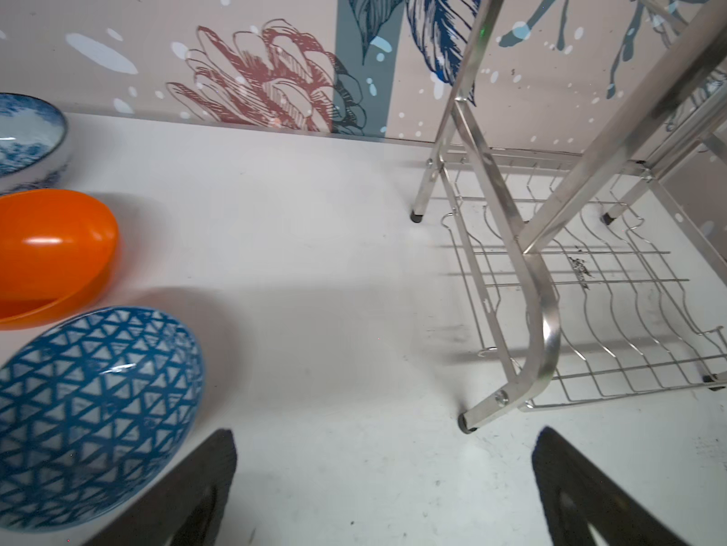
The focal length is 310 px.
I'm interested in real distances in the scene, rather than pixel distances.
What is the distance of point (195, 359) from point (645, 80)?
27.8 cm

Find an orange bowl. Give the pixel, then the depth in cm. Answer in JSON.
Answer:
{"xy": [27, 255], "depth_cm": 26.9}

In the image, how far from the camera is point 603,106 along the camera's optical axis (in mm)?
497

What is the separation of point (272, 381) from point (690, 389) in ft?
1.455

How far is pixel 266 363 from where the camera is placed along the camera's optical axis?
0.274 meters

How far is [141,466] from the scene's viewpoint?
212mm

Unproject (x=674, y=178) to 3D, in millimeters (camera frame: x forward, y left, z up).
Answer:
(568, -622, 176)

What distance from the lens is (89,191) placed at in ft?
1.115

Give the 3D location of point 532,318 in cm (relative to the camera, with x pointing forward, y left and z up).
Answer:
(17.0, -9.7, -2.4)

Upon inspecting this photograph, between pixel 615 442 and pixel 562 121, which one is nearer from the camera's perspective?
pixel 615 442

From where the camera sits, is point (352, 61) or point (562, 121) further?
point (562, 121)

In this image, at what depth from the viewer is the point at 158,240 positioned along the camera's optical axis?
0.322 m

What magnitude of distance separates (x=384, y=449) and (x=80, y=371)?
9.00 inches

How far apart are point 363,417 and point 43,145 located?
0.414m

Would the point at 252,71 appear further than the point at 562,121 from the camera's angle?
No

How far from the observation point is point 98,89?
416 millimetres

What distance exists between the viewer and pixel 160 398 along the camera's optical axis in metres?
0.241

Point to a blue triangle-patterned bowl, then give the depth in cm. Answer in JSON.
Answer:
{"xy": [75, 415], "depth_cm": 22.5}

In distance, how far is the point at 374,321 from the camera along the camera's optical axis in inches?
12.16
